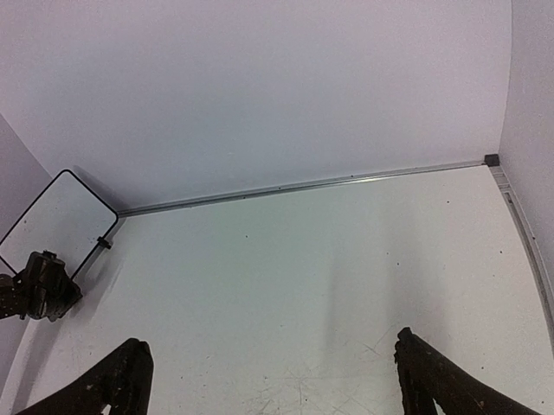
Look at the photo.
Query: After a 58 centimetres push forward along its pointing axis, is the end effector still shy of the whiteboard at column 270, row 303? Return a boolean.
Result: False
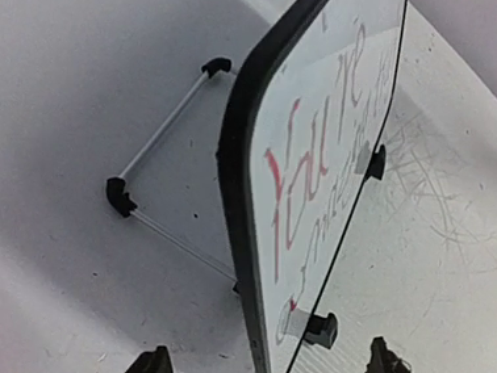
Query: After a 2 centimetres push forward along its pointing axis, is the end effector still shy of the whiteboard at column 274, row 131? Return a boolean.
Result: True
